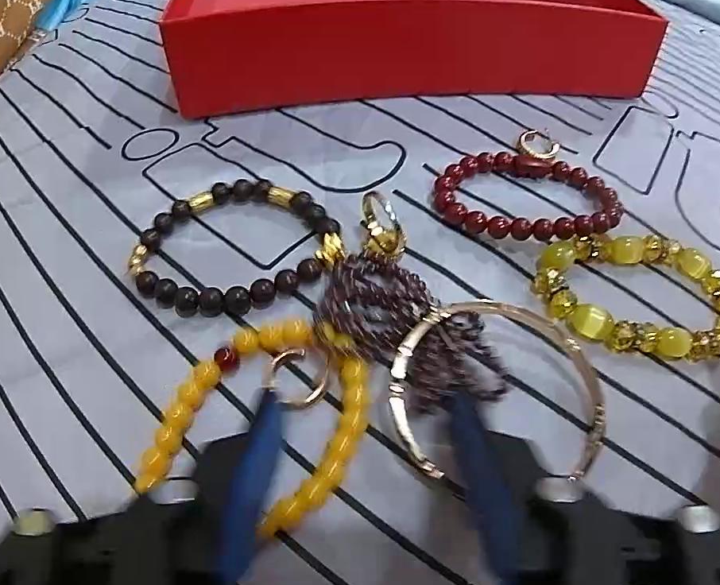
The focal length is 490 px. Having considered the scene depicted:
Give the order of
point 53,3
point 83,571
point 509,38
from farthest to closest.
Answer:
point 53,3 → point 509,38 → point 83,571

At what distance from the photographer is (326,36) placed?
0.579 ft

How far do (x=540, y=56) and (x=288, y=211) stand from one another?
0.451 feet

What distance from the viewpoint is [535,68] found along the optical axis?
202mm

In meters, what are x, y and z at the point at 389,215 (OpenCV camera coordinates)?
(0.010, -0.026, 0.167)

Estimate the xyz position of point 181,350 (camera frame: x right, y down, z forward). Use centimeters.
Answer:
(-5.2, 1.7, 13.7)

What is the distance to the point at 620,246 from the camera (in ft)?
0.52

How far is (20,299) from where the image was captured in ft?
0.47

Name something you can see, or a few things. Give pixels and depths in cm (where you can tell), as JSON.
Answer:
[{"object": "small ring", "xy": [300, 379]}, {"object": "yellow bead bracelet", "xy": [191, 402]}, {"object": "open red box", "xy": [412, 72], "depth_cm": 19.8}, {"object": "thin gold bangle", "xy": [589, 381]}, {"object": "yellow stone bracelet", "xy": [642, 295]}, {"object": "red bead bracelet", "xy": [527, 199]}]

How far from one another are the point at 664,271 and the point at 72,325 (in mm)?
209

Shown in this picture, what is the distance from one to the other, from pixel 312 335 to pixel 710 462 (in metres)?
0.13

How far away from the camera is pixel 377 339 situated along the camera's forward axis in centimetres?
13.6

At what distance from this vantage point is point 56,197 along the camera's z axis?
17.3 centimetres

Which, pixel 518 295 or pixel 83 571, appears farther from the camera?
pixel 518 295

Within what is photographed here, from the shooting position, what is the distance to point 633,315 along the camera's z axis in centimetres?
14.7

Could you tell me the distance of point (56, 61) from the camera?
0.24 meters

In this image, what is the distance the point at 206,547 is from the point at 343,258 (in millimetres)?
102

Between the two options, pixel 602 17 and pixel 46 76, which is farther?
pixel 46 76
